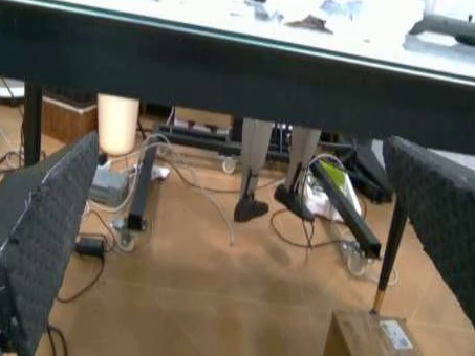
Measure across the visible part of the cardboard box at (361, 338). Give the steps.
True span ≈ 22.5 cm
Edges: (327, 338), (413, 338)
Span in pixels = 413 - 327 = 86 px
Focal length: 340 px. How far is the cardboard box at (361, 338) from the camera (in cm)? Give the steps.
Distance = focal length * true span / span in pixels = 340 * 22.5 / 86 = 89.0 cm
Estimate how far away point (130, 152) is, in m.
2.034
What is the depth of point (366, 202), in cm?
206.4
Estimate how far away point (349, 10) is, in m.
0.345
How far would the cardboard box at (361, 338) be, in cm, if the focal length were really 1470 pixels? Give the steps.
Distance = focal length * true span / span in pixels = 1470 * 22.5 / 86 = 384.6 cm
